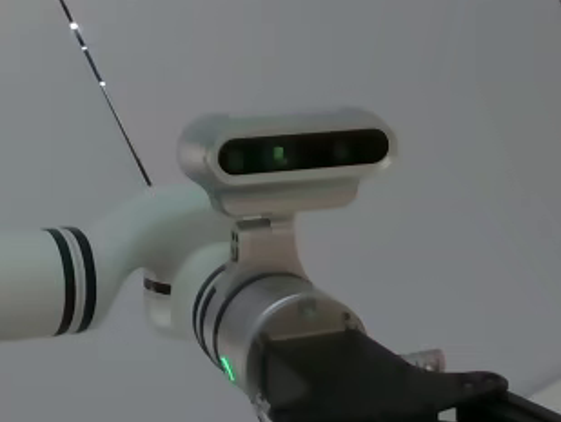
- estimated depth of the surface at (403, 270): 96.8 centimetres
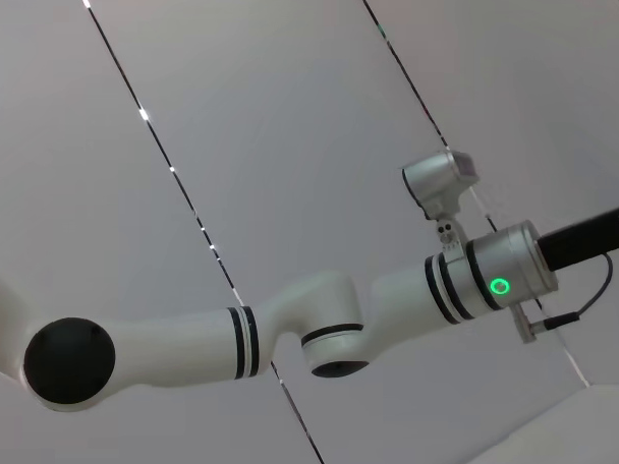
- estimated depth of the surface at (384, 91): 100.5 centimetres
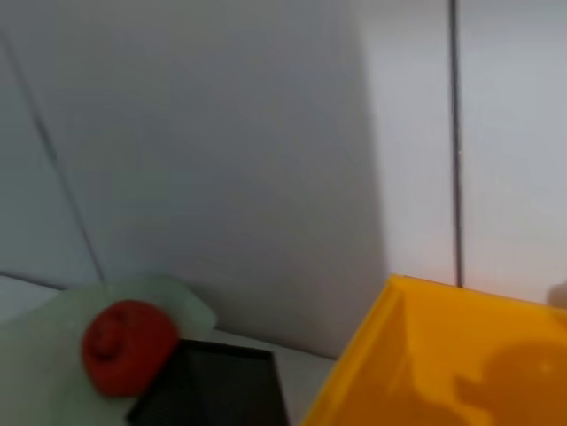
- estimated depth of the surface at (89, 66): 45.2 centimetres
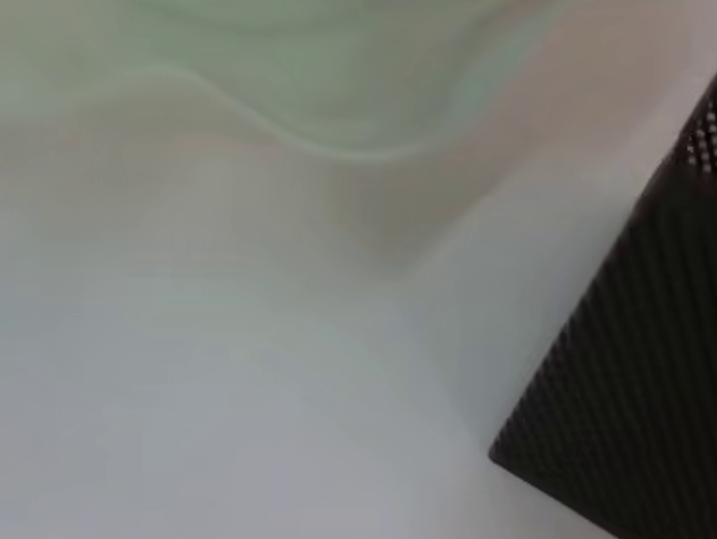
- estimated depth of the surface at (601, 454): 20.9 centimetres
